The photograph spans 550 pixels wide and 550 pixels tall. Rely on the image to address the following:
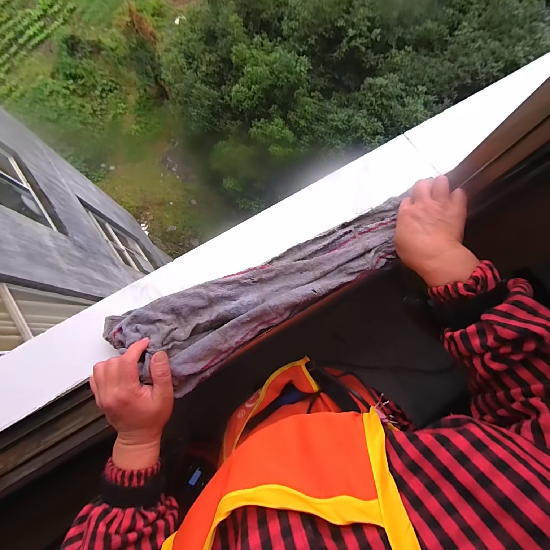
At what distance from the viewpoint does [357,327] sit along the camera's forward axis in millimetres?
1322

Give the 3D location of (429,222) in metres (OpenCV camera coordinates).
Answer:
(0.186, -0.064, 0.332)

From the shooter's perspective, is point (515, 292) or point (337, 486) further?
point (515, 292)

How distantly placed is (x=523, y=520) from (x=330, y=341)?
4.017 ft

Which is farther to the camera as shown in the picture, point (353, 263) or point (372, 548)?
point (353, 263)

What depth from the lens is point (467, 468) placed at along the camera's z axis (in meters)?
0.189

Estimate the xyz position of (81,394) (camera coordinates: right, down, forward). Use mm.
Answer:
(-272, 169, 389)

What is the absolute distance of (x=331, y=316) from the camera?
1.378 m

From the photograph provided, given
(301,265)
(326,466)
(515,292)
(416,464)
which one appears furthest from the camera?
(301,265)

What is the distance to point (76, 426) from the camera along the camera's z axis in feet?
1.227

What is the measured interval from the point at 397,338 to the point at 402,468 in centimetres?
111.4

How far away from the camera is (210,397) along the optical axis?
1088mm

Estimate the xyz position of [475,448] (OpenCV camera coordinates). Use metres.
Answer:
(0.142, 0.122, 0.195)

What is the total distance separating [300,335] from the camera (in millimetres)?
1372

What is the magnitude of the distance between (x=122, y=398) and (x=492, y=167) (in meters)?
0.487

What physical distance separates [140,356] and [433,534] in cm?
31.8

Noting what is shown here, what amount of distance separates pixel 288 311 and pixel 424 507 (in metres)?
0.231

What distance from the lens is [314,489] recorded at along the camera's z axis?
222 mm

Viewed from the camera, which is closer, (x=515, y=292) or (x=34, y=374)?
(x=515, y=292)

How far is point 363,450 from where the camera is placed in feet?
0.799

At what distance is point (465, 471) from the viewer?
188mm

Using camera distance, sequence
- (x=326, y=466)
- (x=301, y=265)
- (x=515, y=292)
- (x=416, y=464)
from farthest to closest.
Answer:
(x=301, y=265), (x=515, y=292), (x=326, y=466), (x=416, y=464)

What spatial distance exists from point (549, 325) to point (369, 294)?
1054 millimetres
